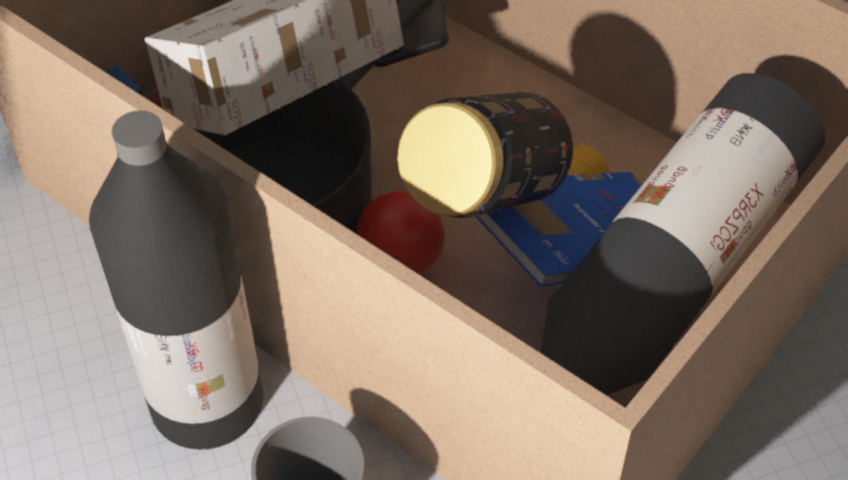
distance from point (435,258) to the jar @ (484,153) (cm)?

Roughly 18.3 cm.

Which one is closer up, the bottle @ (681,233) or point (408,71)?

The bottle @ (681,233).

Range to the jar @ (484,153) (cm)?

Roughly 92.1 cm.

